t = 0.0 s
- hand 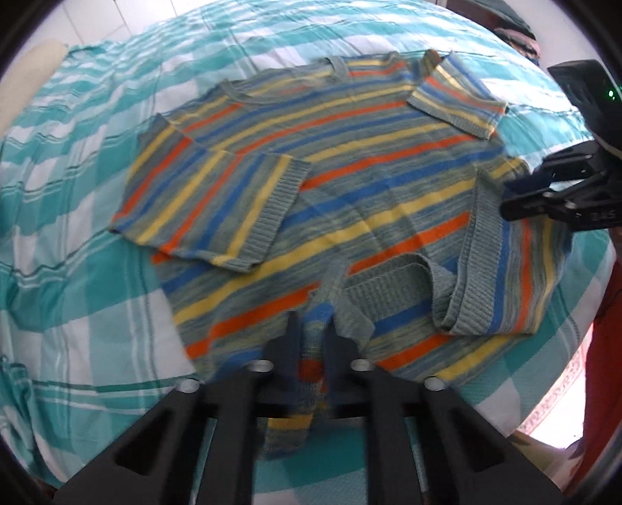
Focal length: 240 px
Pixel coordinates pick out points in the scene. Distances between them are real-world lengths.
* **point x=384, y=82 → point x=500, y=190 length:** 190mm
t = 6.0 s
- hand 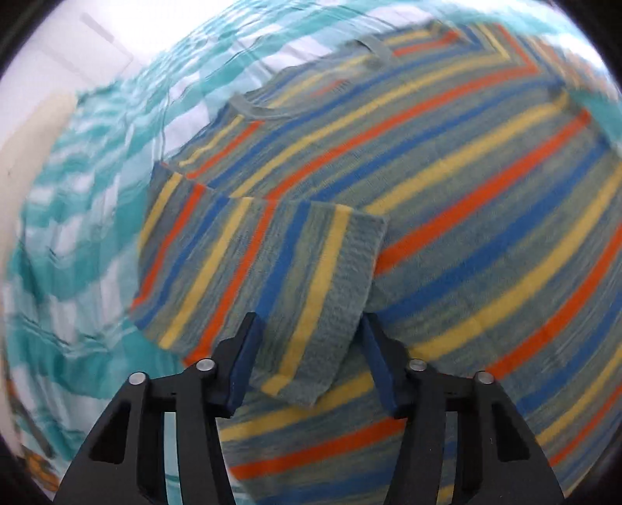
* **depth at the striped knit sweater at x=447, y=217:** 99mm
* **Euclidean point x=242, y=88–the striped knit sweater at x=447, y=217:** 243mm
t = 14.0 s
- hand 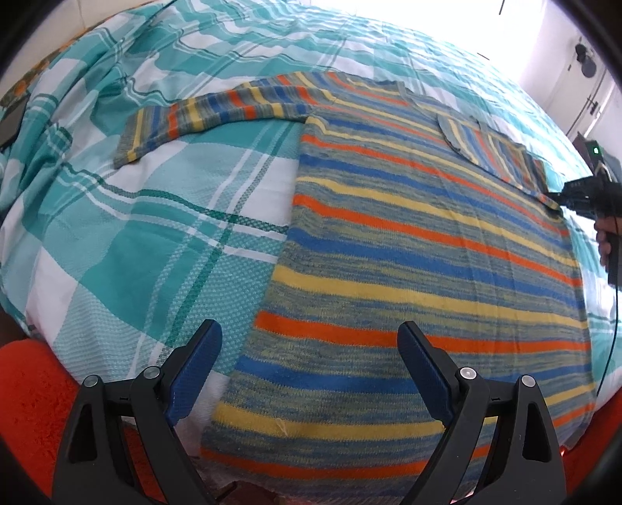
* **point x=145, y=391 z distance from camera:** 55mm
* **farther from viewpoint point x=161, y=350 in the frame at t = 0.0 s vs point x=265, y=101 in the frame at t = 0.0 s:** point x=265, y=101 in the frame at t = 0.0 s
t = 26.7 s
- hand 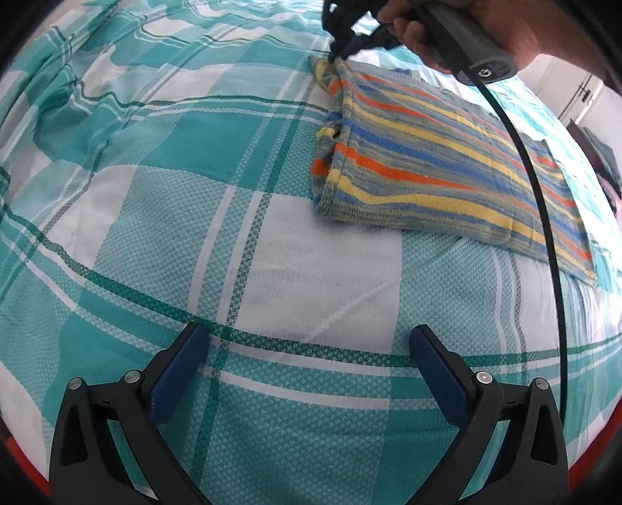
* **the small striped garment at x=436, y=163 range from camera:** 141mm
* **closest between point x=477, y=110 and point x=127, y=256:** point x=127, y=256
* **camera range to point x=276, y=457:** 68mm
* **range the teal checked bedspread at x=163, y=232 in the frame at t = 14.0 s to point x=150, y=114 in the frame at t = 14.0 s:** 215mm
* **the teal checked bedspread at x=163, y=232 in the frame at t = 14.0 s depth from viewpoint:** 140mm
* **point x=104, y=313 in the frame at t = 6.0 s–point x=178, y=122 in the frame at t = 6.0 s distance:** 253mm
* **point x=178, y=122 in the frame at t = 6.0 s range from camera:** 240mm
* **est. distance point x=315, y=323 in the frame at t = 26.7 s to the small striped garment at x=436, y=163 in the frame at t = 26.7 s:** 134mm
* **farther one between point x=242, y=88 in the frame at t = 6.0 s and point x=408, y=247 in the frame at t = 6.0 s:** point x=242, y=88 in the frame at t = 6.0 s
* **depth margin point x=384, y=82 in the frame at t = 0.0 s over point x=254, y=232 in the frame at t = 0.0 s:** 63mm
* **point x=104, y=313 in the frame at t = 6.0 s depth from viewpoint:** 201mm
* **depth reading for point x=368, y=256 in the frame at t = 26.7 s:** 111mm
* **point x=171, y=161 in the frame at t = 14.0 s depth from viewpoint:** 178mm
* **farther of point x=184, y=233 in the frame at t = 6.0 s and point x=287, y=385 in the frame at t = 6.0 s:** point x=184, y=233 in the frame at t = 6.0 s
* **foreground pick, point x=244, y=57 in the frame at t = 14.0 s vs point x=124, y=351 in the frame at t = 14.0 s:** point x=124, y=351 in the frame at t = 14.0 s
